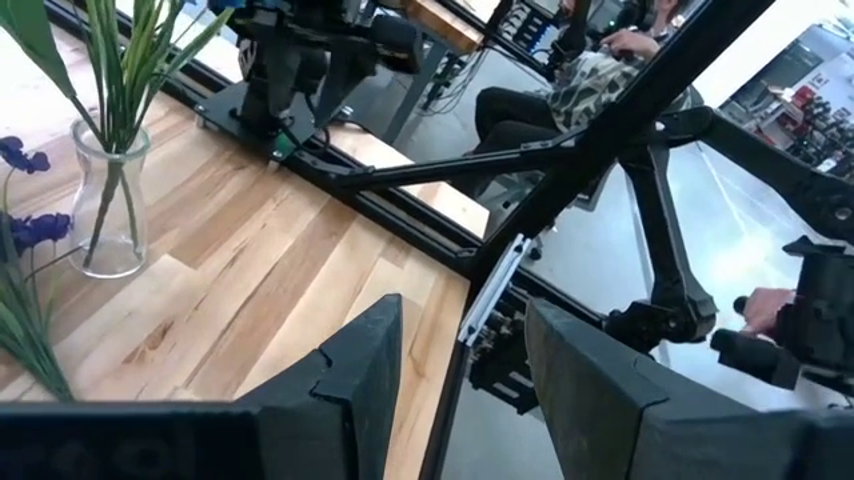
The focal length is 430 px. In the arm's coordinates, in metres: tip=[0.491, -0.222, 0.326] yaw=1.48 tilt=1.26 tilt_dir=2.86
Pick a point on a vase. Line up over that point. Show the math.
Vase: at (108, 214)
Where the gripper would land: below the picture
Offset right in the picture ≈ -0.168 m
Offset up in the picture ≈ 0.201 m
Picture right, in the arm's axes = (cos(yaw), sin(yaw)) = (cos(1.48), sin(1.48)) = (0.091, 0.996)
Picture up, in the arm's axes = (-sin(yaw), cos(yaw)) = (-0.996, 0.091)
Move = offset right × picture right + offset up × picture up = -0.168 × (0.091, 0.996) + 0.201 × (-0.996, 0.091) = (-0.215, -0.149) m
New position = tip + move = (0.491, -0.222) + (-0.215, -0.149) = (0.276, -0.371) m
Length of the move = √((-0.215)² + (-0.149)²) = 0.262 m
Already lined up (within 0.02 m)? 0.262 ≥ 0.02, so no
